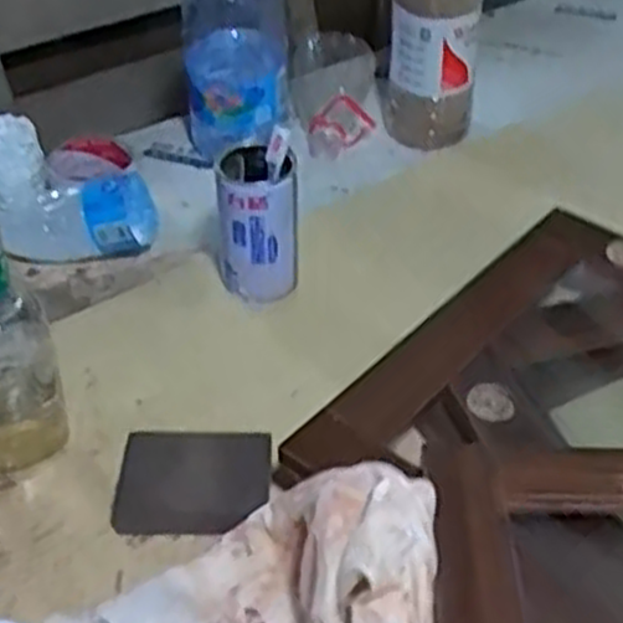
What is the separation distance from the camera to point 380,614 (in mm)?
499

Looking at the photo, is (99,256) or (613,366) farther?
(99,256)

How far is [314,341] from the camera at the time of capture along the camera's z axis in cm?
76.8

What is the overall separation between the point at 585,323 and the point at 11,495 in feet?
1.43

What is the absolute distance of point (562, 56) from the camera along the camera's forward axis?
118.3 centimetres

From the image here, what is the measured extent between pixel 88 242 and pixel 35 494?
265 mm

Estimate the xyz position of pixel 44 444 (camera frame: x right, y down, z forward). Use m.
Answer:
(-0.191, 0.095, 0.695)

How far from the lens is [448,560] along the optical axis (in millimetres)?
517

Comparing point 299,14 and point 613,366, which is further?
point 299,14

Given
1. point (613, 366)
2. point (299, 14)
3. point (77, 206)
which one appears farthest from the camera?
point (299, 14)

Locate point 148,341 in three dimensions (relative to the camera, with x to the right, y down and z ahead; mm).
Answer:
(-130, 24, 775)

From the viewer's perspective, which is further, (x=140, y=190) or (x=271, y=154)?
(x=140, y=190)

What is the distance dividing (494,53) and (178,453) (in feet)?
2.38

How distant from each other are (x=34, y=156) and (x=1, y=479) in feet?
1.16

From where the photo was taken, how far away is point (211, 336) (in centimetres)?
77.8

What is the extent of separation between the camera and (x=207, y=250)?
2.921 ft

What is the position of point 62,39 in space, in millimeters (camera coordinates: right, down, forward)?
(-315, -345, 1246)

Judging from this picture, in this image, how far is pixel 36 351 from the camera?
2.134 feet

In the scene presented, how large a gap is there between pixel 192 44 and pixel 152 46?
443 mm

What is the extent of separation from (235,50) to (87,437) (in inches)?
17.84

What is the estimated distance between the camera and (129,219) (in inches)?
33.77

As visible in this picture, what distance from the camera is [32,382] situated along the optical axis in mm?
647

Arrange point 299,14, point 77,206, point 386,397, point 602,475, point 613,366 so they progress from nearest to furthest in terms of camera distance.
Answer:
point 602,475 < point 386,397 < point 613,366 < point 77,206 < point 299,14
